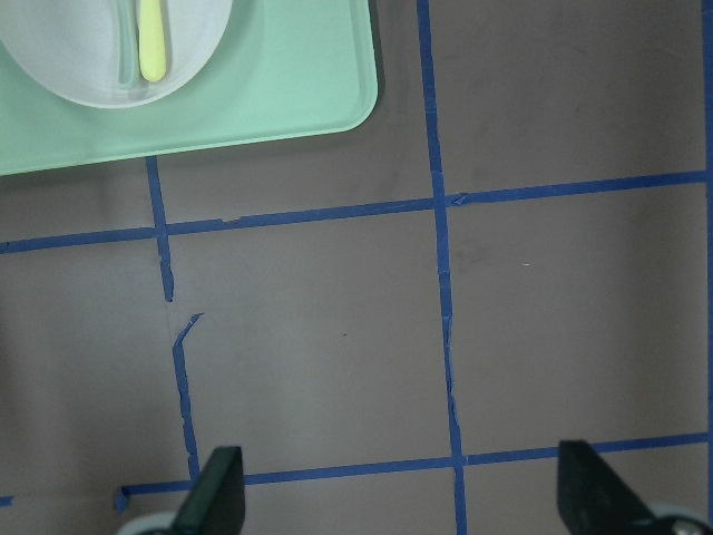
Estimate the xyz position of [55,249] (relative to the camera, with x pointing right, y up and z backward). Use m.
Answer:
(-0.266, 0.018, -0.454)

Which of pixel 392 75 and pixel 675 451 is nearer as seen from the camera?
pixel 392 75

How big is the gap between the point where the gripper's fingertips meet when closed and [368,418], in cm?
32.3

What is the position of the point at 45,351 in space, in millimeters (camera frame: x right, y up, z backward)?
(-283, -74, -466)

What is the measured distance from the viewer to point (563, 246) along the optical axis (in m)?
0.452

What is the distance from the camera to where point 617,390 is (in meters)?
0.469

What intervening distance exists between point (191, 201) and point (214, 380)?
0.162 m

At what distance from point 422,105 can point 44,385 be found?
421 millimetres

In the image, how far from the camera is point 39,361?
46.7cm

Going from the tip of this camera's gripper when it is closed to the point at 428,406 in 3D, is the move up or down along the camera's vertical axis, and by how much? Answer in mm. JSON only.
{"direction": "down", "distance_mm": 67}

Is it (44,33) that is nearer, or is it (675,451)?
(44,33)

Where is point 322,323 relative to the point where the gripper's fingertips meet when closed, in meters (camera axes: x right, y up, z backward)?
(-0.044, 0.009, -0.302)

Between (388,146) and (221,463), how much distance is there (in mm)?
349

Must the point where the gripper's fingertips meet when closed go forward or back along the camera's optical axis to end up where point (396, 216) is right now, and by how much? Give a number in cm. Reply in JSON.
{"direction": "forward", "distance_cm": 28.9}

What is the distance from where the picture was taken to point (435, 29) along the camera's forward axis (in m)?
0.428

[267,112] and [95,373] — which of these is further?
[95,373]

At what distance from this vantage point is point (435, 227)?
1.477ft

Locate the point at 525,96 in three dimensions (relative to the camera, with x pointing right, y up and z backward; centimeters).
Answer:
(14.1, 14.6, -43.5)

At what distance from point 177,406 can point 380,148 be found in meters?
0.295

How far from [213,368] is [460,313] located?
0.747 ft

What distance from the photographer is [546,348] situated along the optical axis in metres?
0.464

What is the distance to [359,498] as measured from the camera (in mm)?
484

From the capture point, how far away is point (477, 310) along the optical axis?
46.0 cm

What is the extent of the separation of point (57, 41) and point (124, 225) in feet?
0.522

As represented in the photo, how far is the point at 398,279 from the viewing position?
456mm
